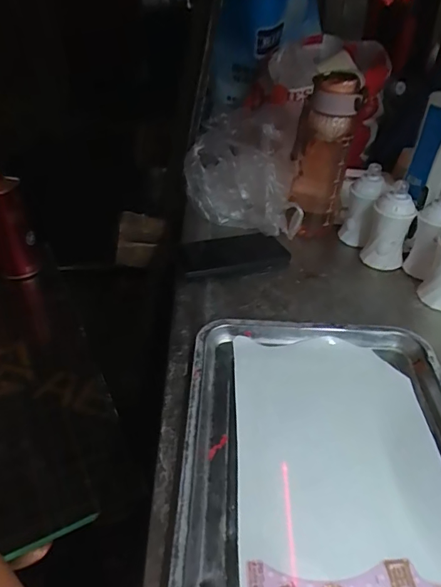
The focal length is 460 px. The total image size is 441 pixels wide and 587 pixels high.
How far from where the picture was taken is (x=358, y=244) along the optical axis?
2.279 ft

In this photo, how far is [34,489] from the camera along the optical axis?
53.7 cm

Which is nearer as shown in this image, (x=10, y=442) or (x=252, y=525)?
(x=252, y=525)

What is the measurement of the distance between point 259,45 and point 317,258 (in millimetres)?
492

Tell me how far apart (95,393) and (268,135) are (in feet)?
1.500

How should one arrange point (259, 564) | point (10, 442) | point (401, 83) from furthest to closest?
point (401, 83) > point (10, 442) > point (259, 564)

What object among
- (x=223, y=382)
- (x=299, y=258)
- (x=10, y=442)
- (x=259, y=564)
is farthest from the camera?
(x=299, y=258)

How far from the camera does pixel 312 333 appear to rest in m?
0.524

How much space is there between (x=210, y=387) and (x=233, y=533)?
5.53 inches

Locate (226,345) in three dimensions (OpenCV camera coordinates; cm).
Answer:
(0.7, 5.9, 51.6)

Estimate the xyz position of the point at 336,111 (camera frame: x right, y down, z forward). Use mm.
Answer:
(155, -244, 614)

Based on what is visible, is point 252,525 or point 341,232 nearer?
point 252,525

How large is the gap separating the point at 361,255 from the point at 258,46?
0.500 metres

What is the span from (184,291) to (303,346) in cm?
16.9

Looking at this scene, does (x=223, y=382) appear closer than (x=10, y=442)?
Yes

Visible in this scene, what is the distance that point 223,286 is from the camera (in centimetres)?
61.7

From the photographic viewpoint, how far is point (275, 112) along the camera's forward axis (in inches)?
31.15

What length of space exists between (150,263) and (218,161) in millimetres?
293

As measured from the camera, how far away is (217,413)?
436mm

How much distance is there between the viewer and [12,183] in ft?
2.681

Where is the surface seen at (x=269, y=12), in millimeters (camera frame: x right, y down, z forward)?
(90, -521, 851)

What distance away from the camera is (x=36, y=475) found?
0.542m

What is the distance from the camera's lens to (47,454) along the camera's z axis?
0.547 metres
